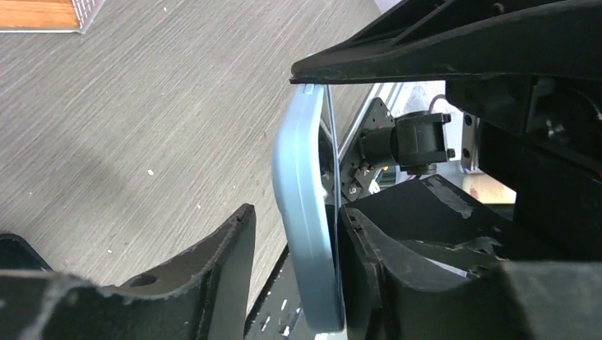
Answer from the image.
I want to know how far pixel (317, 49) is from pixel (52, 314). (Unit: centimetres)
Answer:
54.1cm.
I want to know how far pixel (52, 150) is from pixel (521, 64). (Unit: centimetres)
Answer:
33.5cm.
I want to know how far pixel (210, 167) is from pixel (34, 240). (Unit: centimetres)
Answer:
16.8cm.
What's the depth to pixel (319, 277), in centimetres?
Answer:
10.5cm.
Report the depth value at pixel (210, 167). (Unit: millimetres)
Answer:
397mm.
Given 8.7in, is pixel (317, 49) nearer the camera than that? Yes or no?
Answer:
No.
